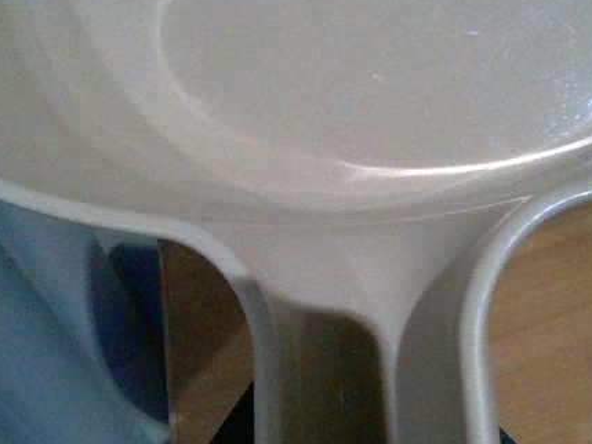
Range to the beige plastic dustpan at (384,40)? 5.7 inches
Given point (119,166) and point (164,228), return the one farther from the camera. Point (119,166)
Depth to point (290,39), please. 5.9 inches
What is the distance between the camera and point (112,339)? 25.5 inches
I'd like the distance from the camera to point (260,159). 5.8 inches
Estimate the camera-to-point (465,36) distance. 5.6 inches
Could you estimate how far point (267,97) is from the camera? 5.9 inches
